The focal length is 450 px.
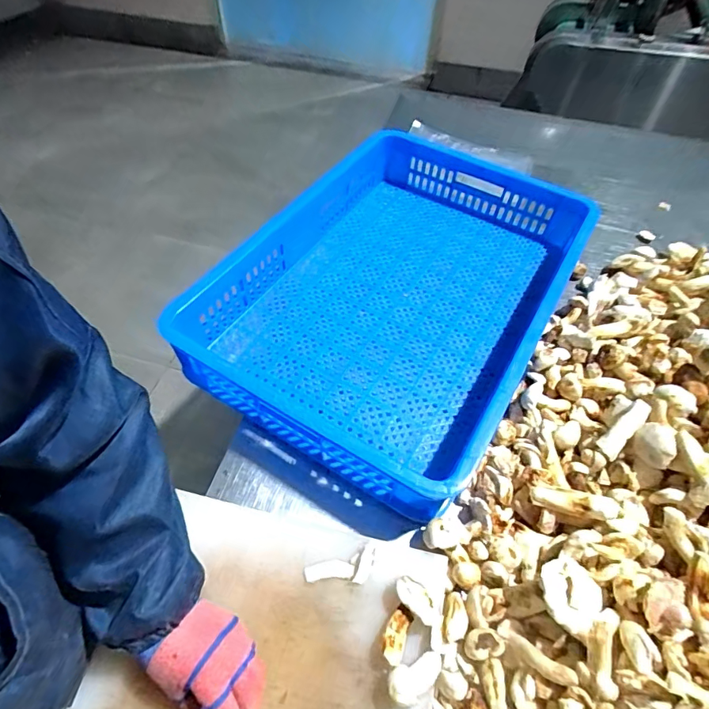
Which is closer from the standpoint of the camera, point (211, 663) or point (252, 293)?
point (211, 663)

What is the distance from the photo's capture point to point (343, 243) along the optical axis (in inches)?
31.43

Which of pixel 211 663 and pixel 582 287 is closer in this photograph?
pixel 211 663

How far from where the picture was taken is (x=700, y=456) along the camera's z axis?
1.522 ft

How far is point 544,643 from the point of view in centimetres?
42.8

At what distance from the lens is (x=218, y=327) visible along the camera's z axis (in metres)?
0.66

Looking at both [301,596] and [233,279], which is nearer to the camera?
[301,596]

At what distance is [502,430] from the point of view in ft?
1.85

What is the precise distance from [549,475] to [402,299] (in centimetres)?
34.3

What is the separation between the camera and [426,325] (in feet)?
2.25

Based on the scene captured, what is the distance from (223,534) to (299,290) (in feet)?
1.28

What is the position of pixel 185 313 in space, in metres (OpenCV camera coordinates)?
(-0.214, -0.052, 0.564)

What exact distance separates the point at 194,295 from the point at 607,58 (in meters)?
1.45

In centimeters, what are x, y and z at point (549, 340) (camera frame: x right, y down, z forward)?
(28.8, -2.0, 65.8)

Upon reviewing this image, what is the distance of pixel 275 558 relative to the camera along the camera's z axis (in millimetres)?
470

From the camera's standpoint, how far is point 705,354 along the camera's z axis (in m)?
0.53

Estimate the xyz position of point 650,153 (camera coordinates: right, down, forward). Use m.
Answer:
(0.626, -0.427, 0.945)

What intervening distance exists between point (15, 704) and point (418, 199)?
870mm

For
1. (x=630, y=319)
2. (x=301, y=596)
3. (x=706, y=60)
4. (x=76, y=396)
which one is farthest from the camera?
(x=706, y=60)

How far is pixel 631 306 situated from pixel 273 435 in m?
0.54

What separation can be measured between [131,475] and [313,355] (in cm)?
32.5

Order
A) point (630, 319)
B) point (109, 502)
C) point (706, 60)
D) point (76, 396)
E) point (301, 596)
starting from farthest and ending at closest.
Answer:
point (706, 60) → point (630, 319) → point (301, 596) → point (109, 502) → point (76, 396)

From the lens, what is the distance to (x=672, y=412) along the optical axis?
0.52m
